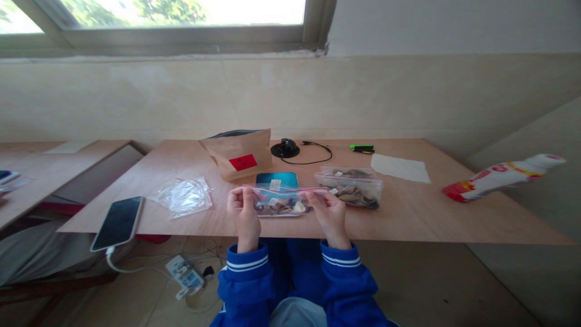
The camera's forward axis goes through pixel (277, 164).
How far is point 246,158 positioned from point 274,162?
0.596 feet

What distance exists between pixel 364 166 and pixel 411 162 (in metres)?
0.18

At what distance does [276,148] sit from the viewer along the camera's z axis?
618 millimetres

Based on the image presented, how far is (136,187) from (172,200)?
15.6 centimetres

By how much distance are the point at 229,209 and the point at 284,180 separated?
227mm

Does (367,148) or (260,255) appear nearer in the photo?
(260,255)

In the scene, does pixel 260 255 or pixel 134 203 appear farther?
pixel 134 203

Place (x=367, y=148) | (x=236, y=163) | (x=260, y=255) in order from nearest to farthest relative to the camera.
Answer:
(x=260, y=255)
(x=236, y=163)
(x=367, y=148)

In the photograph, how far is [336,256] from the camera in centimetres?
24.4

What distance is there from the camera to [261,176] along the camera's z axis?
0.47 metres

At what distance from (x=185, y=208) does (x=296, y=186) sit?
1.073 feet

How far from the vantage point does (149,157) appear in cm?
59.9

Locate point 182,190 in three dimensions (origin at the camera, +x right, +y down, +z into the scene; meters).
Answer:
(-0.298, 0.110, 0.456)

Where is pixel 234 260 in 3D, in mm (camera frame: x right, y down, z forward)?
(-71, 211, 238)

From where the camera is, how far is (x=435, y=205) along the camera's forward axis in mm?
397

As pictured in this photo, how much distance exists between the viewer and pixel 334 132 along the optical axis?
25.12 inches

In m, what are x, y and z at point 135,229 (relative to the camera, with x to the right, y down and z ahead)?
(-0.349, 0.214, 0.357)

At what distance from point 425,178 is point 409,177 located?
5.2 centimetres

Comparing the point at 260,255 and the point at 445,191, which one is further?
the point at 445,191

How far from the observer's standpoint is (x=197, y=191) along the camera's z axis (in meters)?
0.46

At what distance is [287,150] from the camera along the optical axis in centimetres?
59.9

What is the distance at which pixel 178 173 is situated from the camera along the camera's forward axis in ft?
1.70

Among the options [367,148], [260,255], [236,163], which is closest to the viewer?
[260,255]
